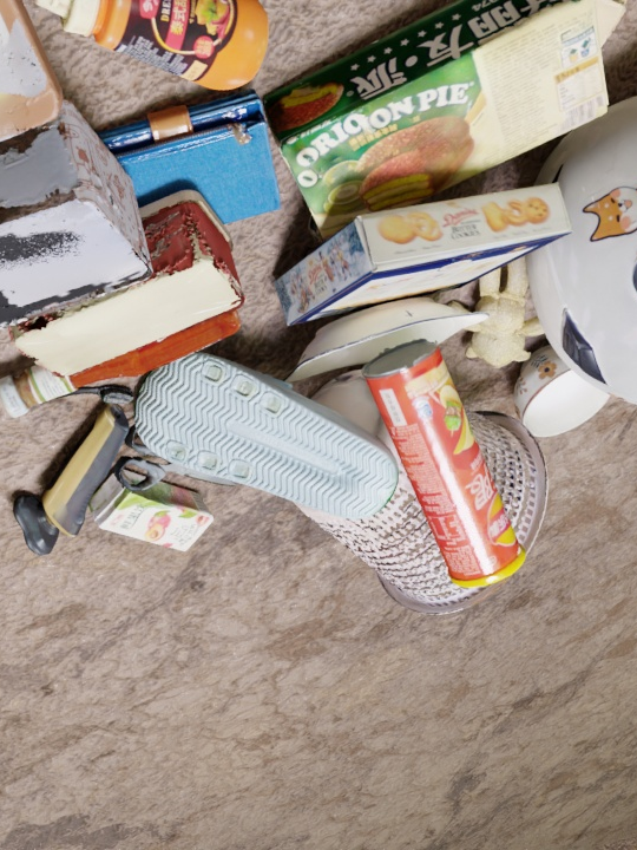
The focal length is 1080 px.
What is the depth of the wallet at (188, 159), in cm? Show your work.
Edges: (99, 136), (261, 101)
Physical size ≈ 12.3 cm
Apparent size = √((261 - 99)² + (136 - 101)²) = 166 px
Depth = focal length × physical size / apparent size = 1080 × 12.3 / 166 = 80.0 cm
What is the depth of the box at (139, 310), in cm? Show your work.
Edges: (35, 363), (207, 202)
Physical size ≈ 17.6 cm
Apparent size = √((207 - 35)² + (363 - 202)²) = 236 px
Depth = focal length × physical size / apparent size = 1080 × 17.6 / 236 = 80.5 cm
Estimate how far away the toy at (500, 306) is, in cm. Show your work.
Edges: (504, 266), (504, 366)
Physical size ≈ 9.6 cm
Apparent size = 366 - 266 = 100 px
Depth = focal length × physical size / apparent size = 1080 × 9.6 / 100 = 103.7 cm
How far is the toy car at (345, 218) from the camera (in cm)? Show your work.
Edges: (311, 230), (393, 210)
Physical size ≈ 7.0 cm
Apparent size = √((393 - 311)² + (230 - 210)²) = 84 px
Depth = focal length × physical size / apparent size = 1080 × 7.0 / 84 = 90.0 cm
